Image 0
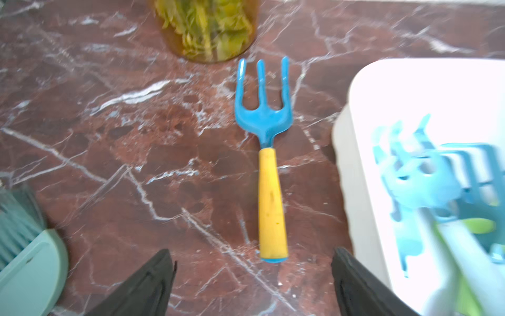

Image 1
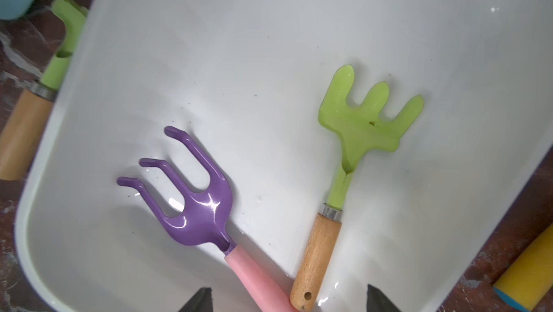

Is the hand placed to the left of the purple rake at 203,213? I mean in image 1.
no
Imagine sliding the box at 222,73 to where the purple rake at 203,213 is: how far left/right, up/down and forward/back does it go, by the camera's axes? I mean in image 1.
1.8 cm to the left, then 11.5 cm down, then 0.5 cm forward
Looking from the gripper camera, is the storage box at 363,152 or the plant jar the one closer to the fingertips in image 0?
the storage box
